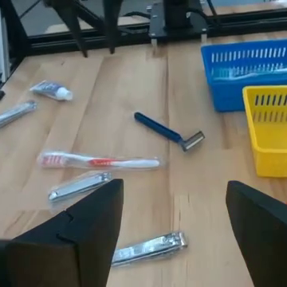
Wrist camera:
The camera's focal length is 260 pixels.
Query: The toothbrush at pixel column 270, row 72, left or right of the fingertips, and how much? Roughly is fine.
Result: I'd say 14 cm to the right.
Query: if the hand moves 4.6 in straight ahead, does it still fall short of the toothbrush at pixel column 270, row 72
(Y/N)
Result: Y.
